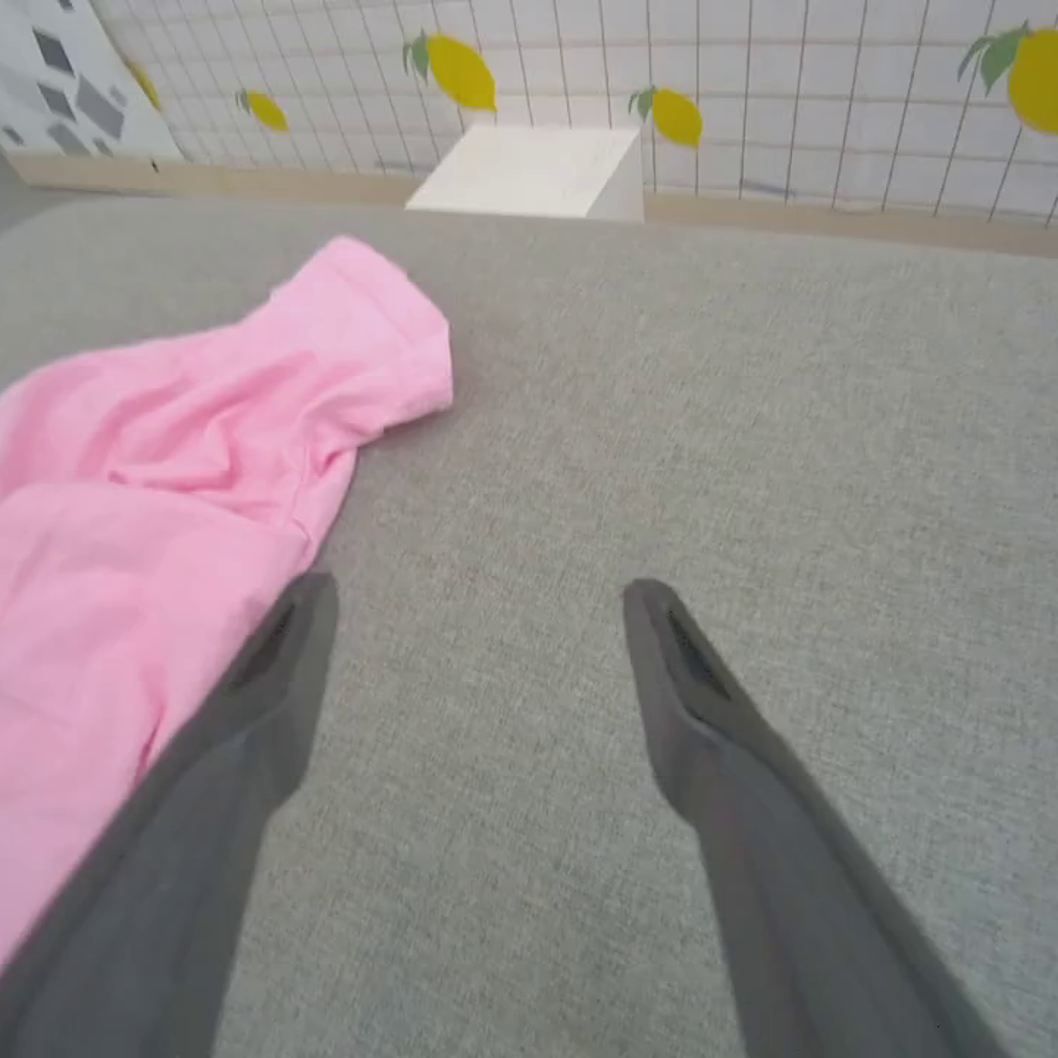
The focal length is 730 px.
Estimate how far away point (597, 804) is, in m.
0.195
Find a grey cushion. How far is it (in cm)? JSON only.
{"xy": [908, 485], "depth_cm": 22.7}
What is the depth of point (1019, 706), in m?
0.184
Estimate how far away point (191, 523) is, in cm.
25.2
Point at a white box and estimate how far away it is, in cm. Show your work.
Position in the image: (534, 169)
Edge pixels: (436, 169), (642, 173)
Span in the image = √((642 − 436)² + (173 − 169)²) = 206 px
True span ≈ 23.2 cm
Depth = focal length × true span / span in the image = 730 × 23.2 / 206 = 82.2 cm
